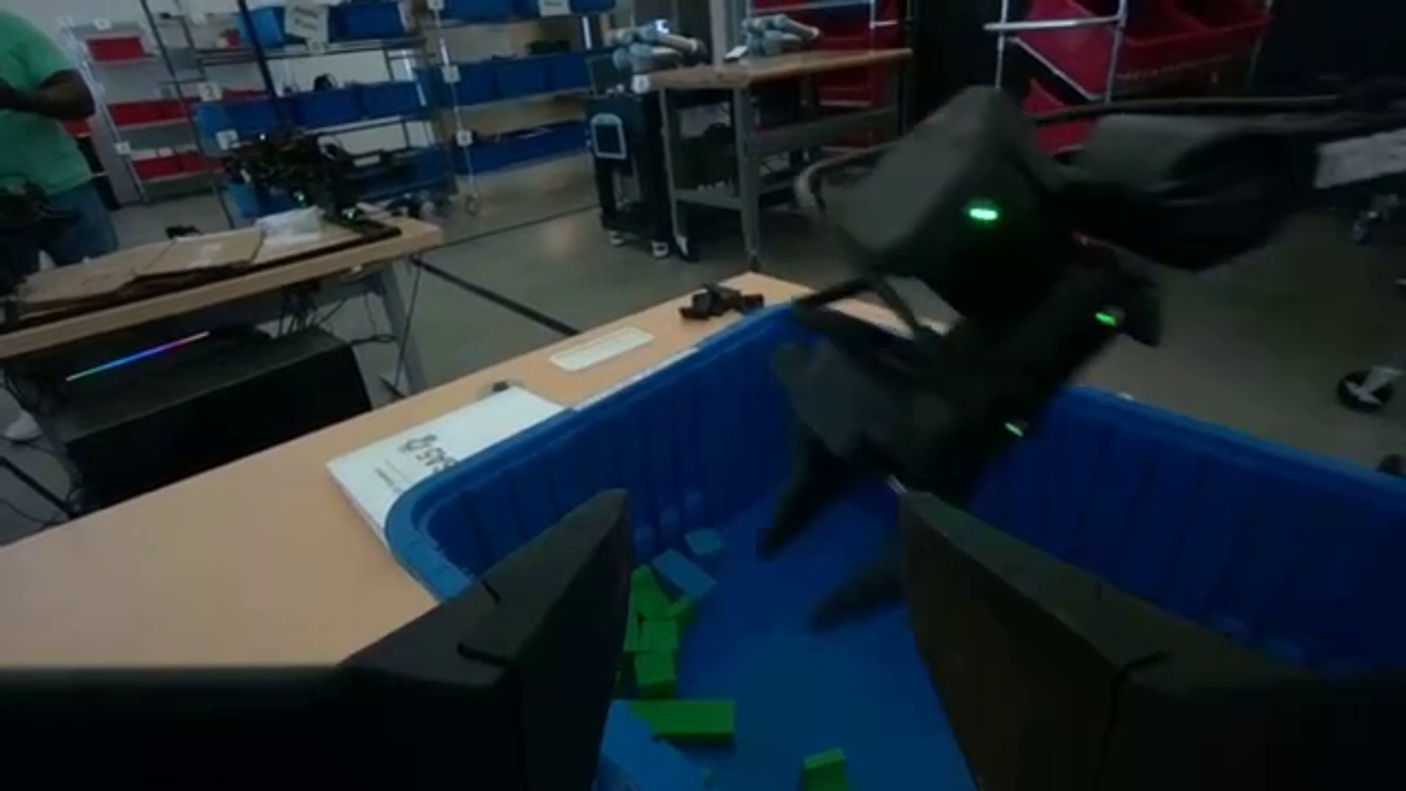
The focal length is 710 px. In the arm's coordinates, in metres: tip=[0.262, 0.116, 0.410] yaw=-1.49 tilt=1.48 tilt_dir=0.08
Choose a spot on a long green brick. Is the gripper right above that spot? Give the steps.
Long green brick: pixel (686, 721)
Going straight down, the gripper lands: below the image
Gap right in the image: about -0.037 m
Gap up in the image: about 0.256 m
Image right, in the arm's axes = (cos(yaw), sin(yaw)) = (cos(-1.49), sin(-1.49)) = (0.081, -0.997)
Image up, in the arm's axes = (-sin(yaw), cos(yaw)) = (0.997, 0.081)
Move = gap right * image right + gap up * image up = -0.037 * (0.081, -0.997) + 0.256 * (0.997, 0.081) = (0.252, 0.058) m
Target = tip + move = (0.262, 0.116) + (0.252, 0.058) = (0.514, 0.174) m
Distance to move = sqrt(0.252^2 + 0.058^2) = 0.259 m
Lined up (within 0.02 m)? 0.259 >= 0.02, so no
